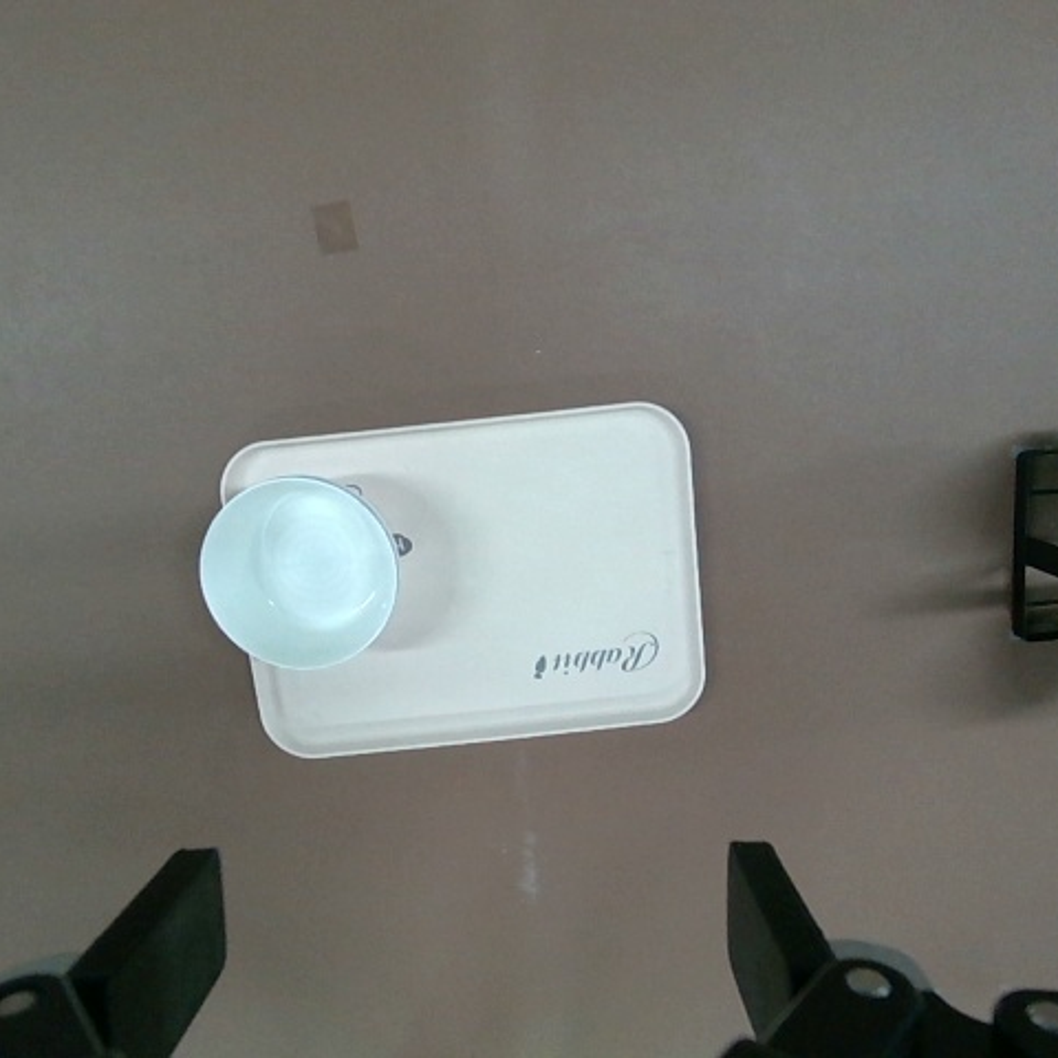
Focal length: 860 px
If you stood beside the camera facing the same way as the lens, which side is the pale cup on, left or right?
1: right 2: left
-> 2: left
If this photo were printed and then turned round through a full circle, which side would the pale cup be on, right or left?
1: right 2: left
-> 2: left
